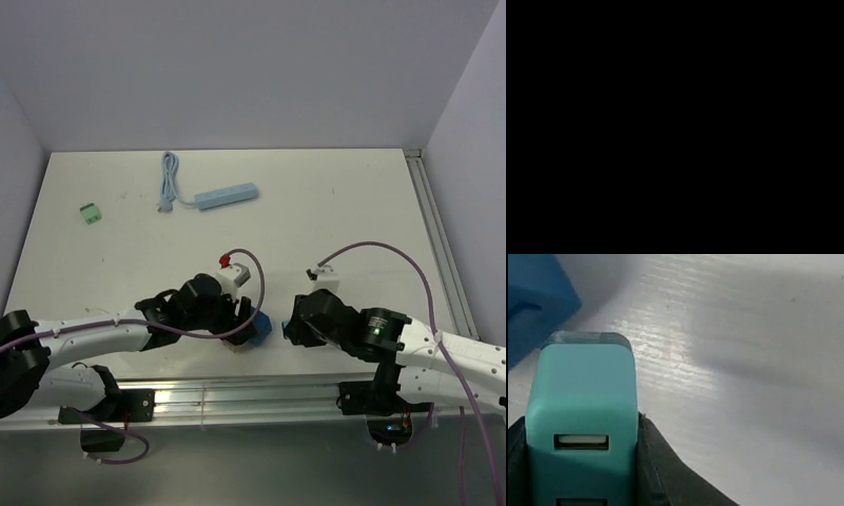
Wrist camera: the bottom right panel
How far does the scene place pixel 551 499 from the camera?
0.12 metres

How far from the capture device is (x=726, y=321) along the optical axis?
218 millimetres

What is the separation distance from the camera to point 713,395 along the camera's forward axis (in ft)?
0.74

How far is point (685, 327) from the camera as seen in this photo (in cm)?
22.4

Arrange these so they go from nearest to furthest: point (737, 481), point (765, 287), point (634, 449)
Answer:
point (634, 449)
point (765, 287)
point (737, 481)

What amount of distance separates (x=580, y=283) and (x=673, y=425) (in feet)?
0.26

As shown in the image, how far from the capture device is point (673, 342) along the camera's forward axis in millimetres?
227

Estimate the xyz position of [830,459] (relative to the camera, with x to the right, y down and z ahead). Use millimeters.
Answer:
(61, 32, 218)

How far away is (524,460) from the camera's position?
0.345ft

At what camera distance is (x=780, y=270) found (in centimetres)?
20.8

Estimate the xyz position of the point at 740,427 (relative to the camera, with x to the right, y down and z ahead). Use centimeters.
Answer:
(2.7, 2.0, 22.7)

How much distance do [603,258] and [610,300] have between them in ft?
0.06

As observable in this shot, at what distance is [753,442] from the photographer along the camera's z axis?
0.743ft

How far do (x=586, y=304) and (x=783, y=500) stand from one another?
0.401ft

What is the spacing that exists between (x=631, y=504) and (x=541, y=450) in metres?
0.04

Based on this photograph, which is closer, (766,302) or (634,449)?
(634,449)

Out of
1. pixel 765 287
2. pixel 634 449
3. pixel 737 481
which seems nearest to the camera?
pixel 634 449

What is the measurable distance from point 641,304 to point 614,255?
2.5 cm

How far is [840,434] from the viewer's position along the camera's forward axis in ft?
0.70

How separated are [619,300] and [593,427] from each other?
12.4cm

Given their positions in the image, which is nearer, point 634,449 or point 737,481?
point 634,449

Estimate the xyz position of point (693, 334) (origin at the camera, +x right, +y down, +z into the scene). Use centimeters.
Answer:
(0.7, -2.0, 22.4)
